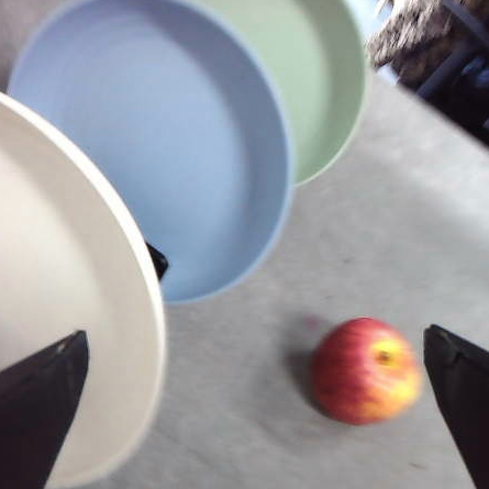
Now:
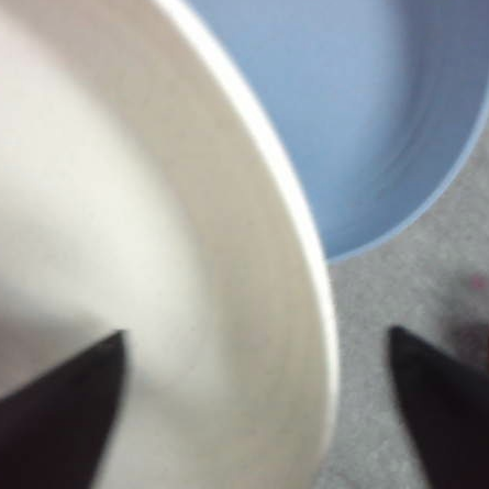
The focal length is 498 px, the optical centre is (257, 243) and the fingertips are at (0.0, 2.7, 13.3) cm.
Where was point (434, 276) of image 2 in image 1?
[279, 316]
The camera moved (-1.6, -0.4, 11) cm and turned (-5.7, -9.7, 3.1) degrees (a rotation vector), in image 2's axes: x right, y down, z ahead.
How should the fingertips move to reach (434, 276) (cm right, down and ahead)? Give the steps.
Match in image 1: (279, 316)
Lens distortion: small
Without the rotation = (279, 316) rotated by (5.7, 9.7, -3.1) degrees = (367, 263)
Disparity in x = 367 − 434 = -67 px
Pixels from centre = 367 − 257 = 110 px
Depth = (focal length × move right − pixels from centre × move ahead) ÷ disparity = (498 × (-1.6) − 110 × 11) ÷ (-67) = (-796.8 − 1210) ÷ (-67) = -2006.8 ÷ (-67) = 30.0 cm
Right of the camera = (x − centre x) × depth ÷ focal length = (434 − 257) × 30.0 ÷ 498 = 10.7 cm
Down from the camera = (y − centre y) × depth ÷ focal length = (276 − 243) × 30.0 ÷ 498 = 2.0 cm
Offset = (right, down, depth) − fingertips = (10.7, 2.0, 30.0) − (0.0, 2.7, 13.3) = (10.7, -0.7, 16.7) cm
Between the fingers? no
